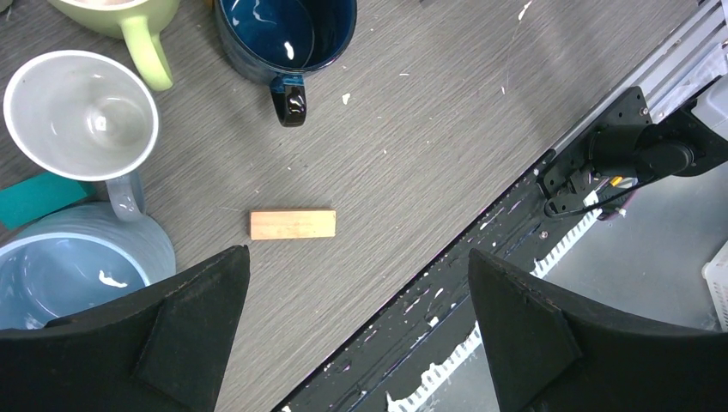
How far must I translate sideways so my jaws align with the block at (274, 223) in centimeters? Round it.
left 7 cm
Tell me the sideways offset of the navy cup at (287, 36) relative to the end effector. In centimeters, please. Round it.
left 6 cm
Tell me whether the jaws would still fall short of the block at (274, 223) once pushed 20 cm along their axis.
no
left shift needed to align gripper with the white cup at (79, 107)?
yes
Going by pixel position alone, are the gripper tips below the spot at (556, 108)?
yes
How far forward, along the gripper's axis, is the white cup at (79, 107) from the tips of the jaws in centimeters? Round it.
~13 cm
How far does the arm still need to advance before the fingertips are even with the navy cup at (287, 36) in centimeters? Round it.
~23 cm
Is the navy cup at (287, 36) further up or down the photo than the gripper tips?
up
